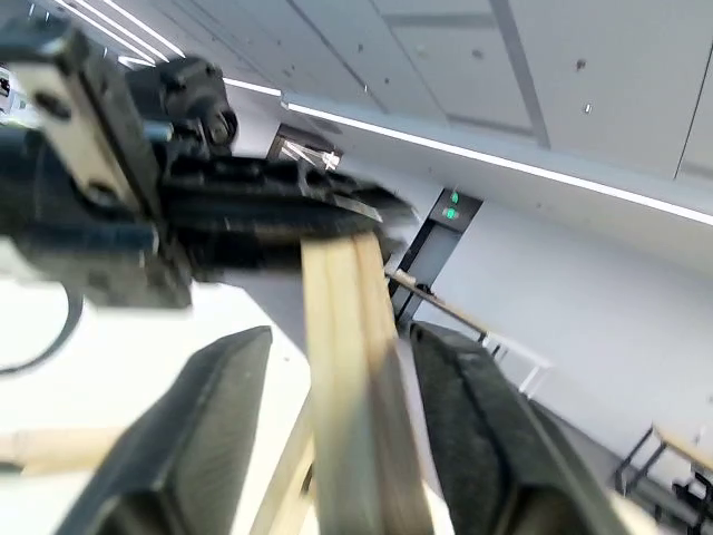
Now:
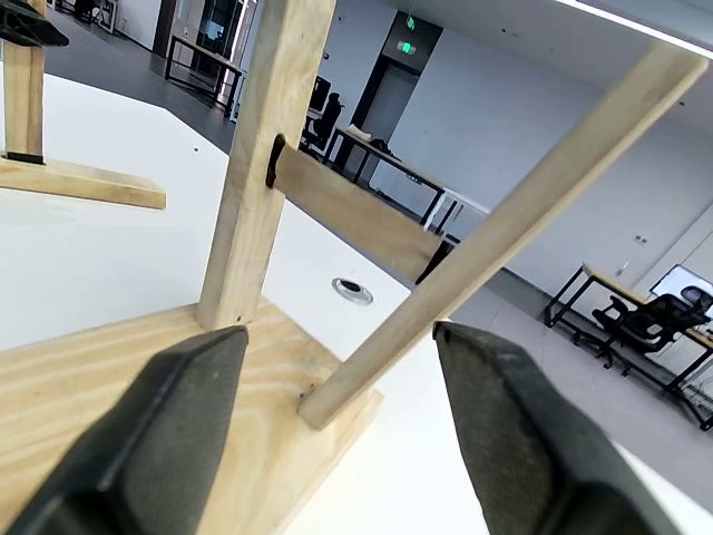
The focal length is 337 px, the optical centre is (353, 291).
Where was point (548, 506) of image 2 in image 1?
on the gripper
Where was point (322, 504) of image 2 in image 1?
out of view
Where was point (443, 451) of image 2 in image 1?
out of view
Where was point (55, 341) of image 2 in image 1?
out of view
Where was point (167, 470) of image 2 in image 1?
on the gripper
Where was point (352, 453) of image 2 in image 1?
out of view
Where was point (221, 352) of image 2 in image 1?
on the gripper
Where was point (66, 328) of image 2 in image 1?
out of view
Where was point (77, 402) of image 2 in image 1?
out of view
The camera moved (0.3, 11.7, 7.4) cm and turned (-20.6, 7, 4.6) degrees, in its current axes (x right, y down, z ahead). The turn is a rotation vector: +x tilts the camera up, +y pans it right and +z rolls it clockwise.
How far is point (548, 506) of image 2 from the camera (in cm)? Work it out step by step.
In image 1: it moves with the camera, so can't triangulate
Estimated depth ≈ 5.5 cm
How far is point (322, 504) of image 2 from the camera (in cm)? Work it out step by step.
In image 1: out of view, so can't triangulate
Estimated depth ≈ 17.2 cm
